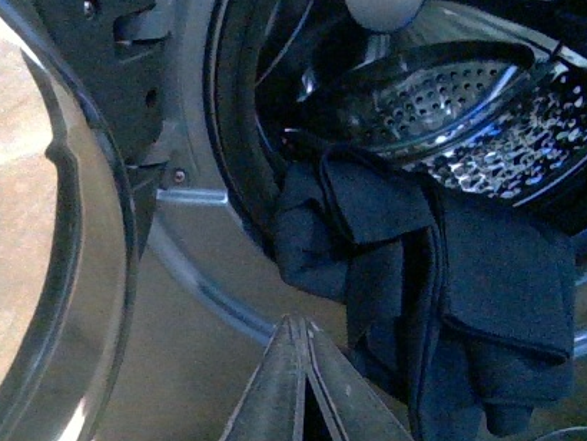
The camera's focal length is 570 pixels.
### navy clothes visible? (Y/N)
Y

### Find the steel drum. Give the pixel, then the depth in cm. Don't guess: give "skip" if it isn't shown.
(463,109), 88.4 centimeters

